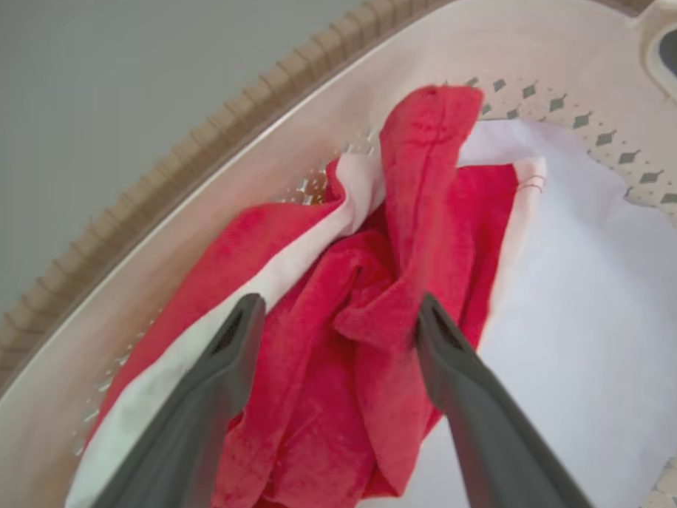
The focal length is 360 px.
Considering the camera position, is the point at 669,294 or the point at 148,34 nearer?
the point at 669,294

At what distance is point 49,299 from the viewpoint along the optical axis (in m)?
0.10

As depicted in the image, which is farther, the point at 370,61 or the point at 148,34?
the point at 148,34

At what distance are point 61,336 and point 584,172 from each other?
0.744 feet

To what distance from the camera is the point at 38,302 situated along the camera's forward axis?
100mm

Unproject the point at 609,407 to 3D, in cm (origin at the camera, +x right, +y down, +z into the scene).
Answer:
(12.8, 7.3, 16.6)

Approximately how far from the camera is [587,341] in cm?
17.6

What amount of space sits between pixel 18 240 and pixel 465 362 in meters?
0.31

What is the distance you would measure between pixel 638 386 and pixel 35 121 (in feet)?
1.38

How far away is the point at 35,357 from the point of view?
0.11 m

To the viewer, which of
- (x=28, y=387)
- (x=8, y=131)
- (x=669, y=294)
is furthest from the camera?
(x=8, y=131)

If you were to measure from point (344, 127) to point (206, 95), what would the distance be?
170mm

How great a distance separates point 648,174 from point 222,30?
11.38 inches

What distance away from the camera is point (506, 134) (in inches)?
7.11

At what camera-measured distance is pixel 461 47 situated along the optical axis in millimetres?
145

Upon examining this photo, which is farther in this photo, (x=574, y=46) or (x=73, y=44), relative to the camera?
(x=73, y=44)

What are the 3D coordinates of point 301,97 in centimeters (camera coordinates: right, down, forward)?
(-1.2, -5.3, 12.4)

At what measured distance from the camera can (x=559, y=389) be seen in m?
0.17

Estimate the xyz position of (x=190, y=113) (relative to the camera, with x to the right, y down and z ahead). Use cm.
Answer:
(-10.9, -10.3, 26.7)

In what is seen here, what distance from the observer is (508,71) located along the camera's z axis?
0.510 ft

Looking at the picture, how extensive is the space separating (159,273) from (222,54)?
0.712 feet

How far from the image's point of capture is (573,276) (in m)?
0.19

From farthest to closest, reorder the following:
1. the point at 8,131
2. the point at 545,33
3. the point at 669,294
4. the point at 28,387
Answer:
the point at 8,131 > the point at 669,294 > the point at 545,33 > the point at 28,387
